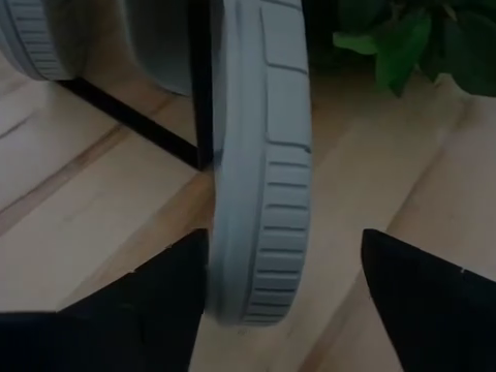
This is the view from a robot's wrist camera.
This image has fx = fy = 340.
To center the gripper on the plant, go left or right?
Answer: right
sideways + vertical offset from gripper axis to the resting grey slide at (37, 29)
Roughly is fine.
Answer: left: 4 inches, up: 3 inches
Would the gripper still be short of the resting grey slide at (37, 29) after advancing 2 inches in the direction it points?
Answer: yes
How far do you have to raise or lower the gripper, in its own frame, to point straight at the plant? Roughly is fine.
Answer: up: 3 inches
